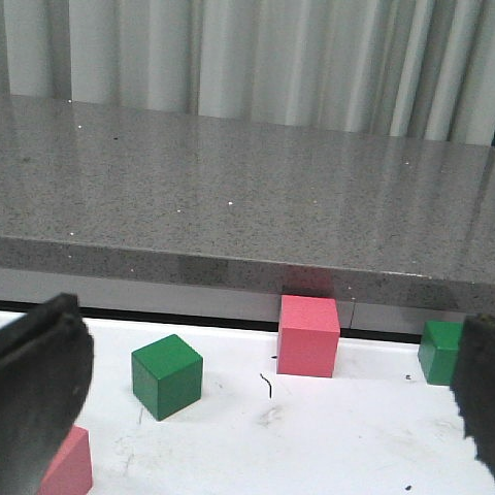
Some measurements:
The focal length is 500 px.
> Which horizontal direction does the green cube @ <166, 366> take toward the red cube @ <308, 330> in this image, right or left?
right
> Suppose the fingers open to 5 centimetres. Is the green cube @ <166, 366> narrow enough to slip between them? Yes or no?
no
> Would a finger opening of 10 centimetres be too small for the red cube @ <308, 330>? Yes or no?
no
